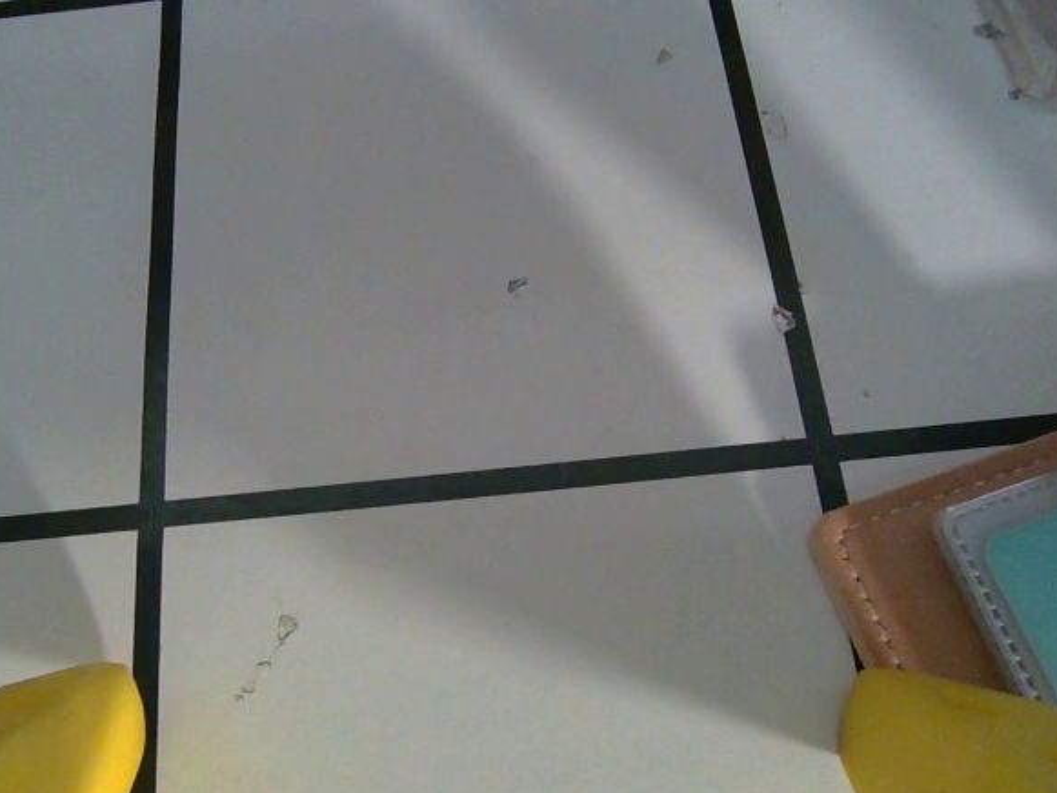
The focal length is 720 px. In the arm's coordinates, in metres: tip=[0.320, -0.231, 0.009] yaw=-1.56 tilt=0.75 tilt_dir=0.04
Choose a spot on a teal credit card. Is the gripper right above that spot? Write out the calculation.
Teal credit card: pixel (1028, 553)
Spot straight below the gripper: (493, 700)
Gap right in the image ~ 0.069 m
Gap up in the image ~ 0.019 m
Image right, in the arm's axes = (cos(yaw), sin(yaw)) = (cos(-1.56), sin(-1.56)) = (0.011, -1.000)
Image up, in the arm's axes = (-sin(yaw), cos(yaw)) = (1.000, 0.011)
Move = gap right * image right + gap up * image up = 0.069 * (0.011, -1.000) + 0.019 * (1.000, 0.011) = (0.020, -0.069) m
Goal = tip + move = (0.320, -0.231) + (0.020, -0.069) = (0.340, -0.300) m
Distance to move = sqrt(0.020**2 + (-0.069)**2) = 0.072 m
Lined up (within 0.02 m)? 0.072 >= 0.02, so no
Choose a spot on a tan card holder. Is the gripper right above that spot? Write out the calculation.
Tan card holder: pixel (892, 586)
Spot straight below the gripper: (493, 700)
Gap right in the image ~ 0.054 m
Gap up in the image ~ 0.015 m
Image right, in the arm's axes = (cos(yaw), sin(yaw)) = (cos(-1.56), sin(-1.56)) = (0.011, -1.000)
Image up, in the arm's axes = (-sin(yaw), cos(yaw)) = (1.000, 0.011)
Move = gap right * image right + gap up * image up = 0.054 * (0.011, -1.000) + 0.015 * (1.000, 0.011) = (0.016, -0.054) m
Goal = tip + move = (0.320, -0.231) + (0.016, -0.054) = (0.336, -0.285) m
Distance to move = sqrt(0.016**2 + (-0.054)**2) = 0.056 m
Lined up (within 0.02 m)? 0.056 >= 0.02, so no
